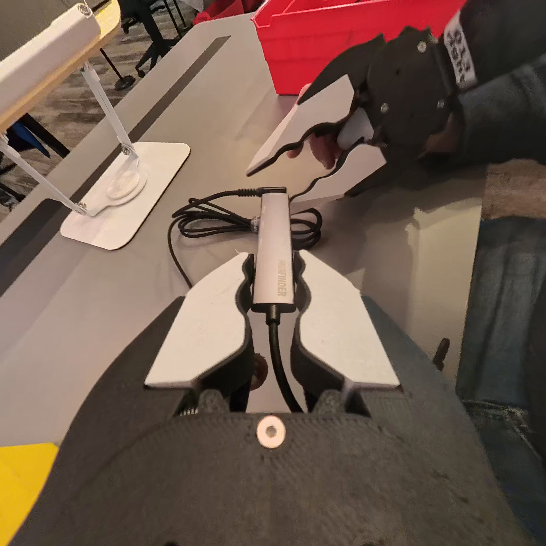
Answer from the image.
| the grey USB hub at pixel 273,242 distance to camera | 5.4 in |
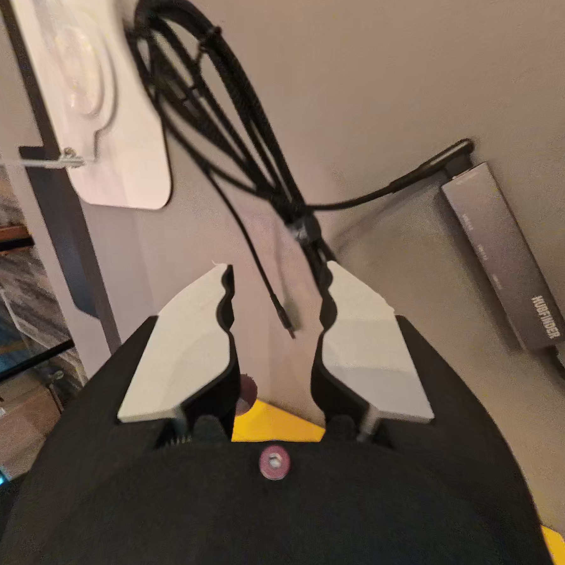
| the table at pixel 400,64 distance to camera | 5.3 in |
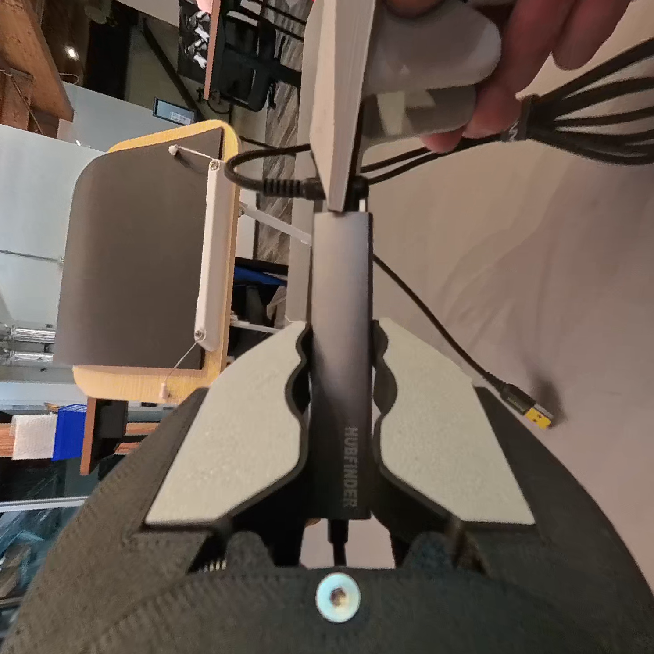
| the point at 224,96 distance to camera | 116.0 in |
